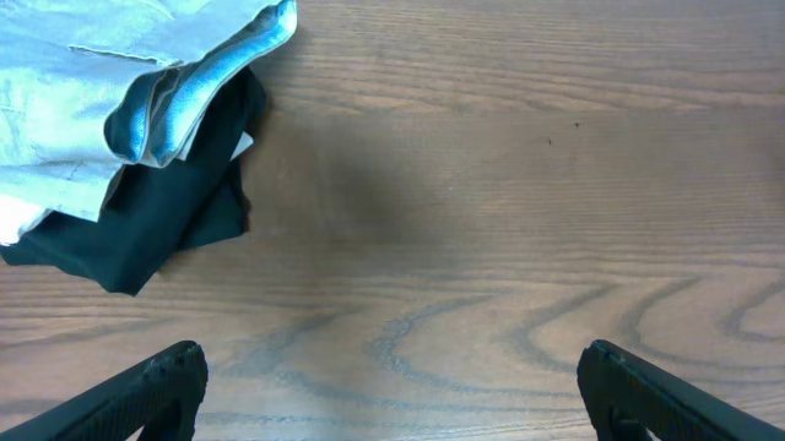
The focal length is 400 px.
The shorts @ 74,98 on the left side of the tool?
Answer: yes
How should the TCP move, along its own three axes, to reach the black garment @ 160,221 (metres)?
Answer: 0.15 metres to the left, then 0.04 metres down, then 0.16 metres forward
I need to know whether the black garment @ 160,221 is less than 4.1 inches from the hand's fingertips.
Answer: no
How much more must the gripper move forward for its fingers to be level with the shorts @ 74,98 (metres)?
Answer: 0.10 metres
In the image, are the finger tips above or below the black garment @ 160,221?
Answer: below
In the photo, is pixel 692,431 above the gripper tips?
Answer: no
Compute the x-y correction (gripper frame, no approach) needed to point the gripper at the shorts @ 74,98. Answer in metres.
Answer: 0.13 metres to the left, then 0.05 metres up
